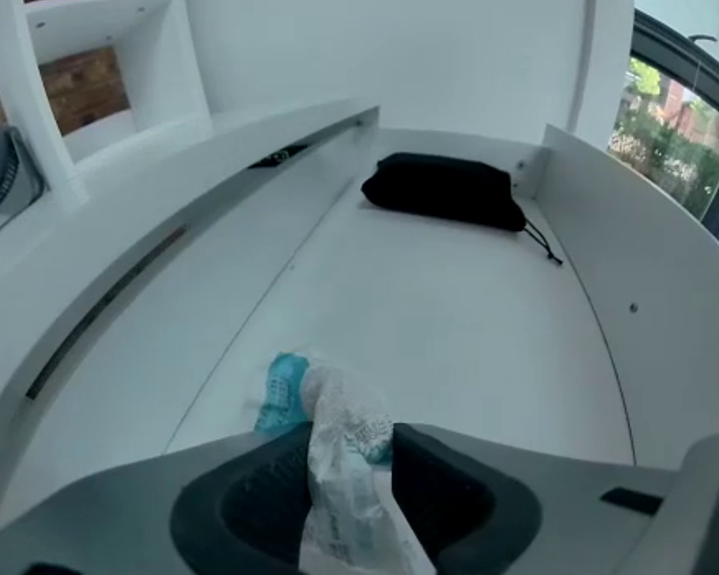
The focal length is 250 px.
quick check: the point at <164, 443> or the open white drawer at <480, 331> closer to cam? the point at <164, 443>
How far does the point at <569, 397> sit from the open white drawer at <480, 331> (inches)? 3.0 in
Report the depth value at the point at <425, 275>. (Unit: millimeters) 215 mm
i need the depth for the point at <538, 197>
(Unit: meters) 0.327 m
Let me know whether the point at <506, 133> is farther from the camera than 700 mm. nope
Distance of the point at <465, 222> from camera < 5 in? nope
